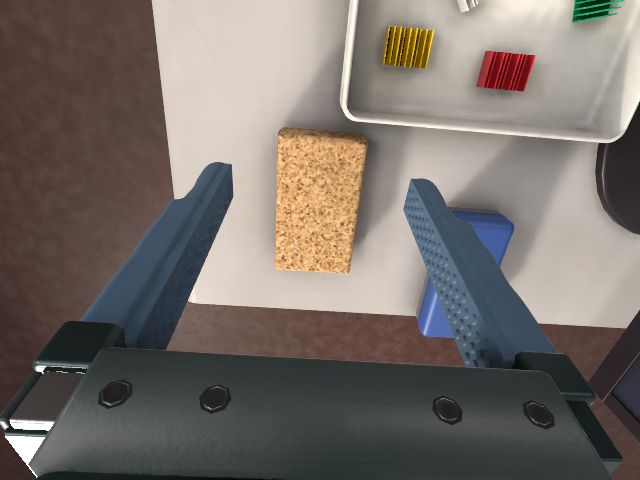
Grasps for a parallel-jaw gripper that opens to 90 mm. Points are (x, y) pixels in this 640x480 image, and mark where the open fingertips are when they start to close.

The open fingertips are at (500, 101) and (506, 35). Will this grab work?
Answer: Yes

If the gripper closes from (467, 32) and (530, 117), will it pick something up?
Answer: No

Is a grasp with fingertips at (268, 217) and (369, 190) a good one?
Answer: Yes

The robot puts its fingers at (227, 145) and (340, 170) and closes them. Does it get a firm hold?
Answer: No

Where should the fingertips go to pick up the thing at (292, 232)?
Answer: [[264, 196], [368, 202]]

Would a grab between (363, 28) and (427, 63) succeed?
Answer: No

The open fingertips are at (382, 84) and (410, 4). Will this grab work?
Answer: Yes

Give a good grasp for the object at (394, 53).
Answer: [[398, 83], [411, 7]]

